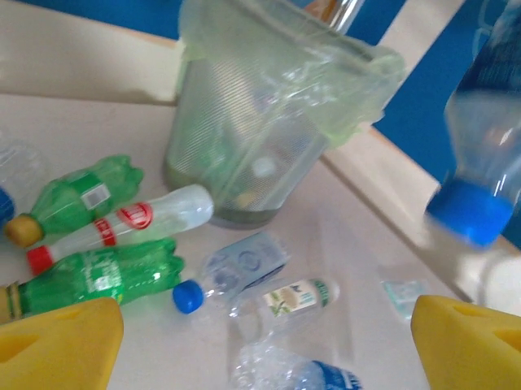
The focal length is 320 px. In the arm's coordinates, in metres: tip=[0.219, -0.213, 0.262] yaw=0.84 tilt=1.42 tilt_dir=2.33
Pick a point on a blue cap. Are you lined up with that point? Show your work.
Blue cap: pixel (470, 213)
Going straight down, the gripper lands: below the image
Offset right in the image ≈ 0.079 m
Offset up in the image ≈ 0.049 m
Image right, in the arm's axes = (cos(yaw), sin(yaw)) = (cos(0.84), sin(0.84)) = (0.667, 0.745)
Image up, in the arm's axes = (-sin(yaw), cos(yaw)) = (-0.745, 0.667)
Move = offset right * image right + offset up * image up = 0.079 * (0.667, 0.745) + 0.049 * (-0.745, 0.667) = (0.016, 0.092) m
New position = tip + move = (0.219, -0.213) + (0.016, 0.092) = (0.235, -0.121) m
Distance to move = sqrt(0.016^2 + 0.092^2) = 0.093 m
Lined up (within 0.02 m)? 0.093 >= 0.02, so no
